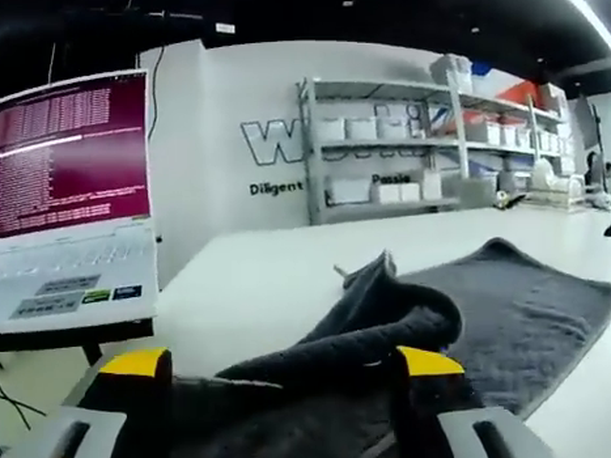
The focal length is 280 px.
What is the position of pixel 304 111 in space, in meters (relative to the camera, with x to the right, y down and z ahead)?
(0.004, -1.195, 2.664)

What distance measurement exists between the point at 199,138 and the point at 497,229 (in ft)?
8.25

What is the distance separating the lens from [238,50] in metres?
2.48

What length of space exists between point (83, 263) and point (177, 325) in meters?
0.19

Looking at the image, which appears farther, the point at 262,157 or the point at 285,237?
the point at 262,157

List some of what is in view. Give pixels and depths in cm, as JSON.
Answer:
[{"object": "white bench", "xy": [247, 291], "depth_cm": 46.5}, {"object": "open laptop", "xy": [45, 212], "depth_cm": 23.8}, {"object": "dark grey towel", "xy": [483, 323], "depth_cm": 25.9}]

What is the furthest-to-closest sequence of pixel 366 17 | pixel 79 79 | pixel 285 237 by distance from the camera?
pixel 366 17 → pixel 285 237 → pixel 79 79

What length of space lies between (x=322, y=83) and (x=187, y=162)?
4.754 ft

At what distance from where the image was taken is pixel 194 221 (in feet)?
8.21

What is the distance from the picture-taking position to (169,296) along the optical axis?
0.45m

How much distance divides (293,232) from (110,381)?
969 millimetres

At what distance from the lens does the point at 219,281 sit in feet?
1.71

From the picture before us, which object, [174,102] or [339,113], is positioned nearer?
[174,102]

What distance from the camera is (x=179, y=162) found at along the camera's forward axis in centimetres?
240.4

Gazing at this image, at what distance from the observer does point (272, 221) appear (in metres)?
2.78

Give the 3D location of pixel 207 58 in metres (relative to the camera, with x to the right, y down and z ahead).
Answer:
(-1.003, -1.835, 2.423)

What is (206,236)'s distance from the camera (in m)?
2.56

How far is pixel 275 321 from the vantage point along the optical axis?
34.7cm
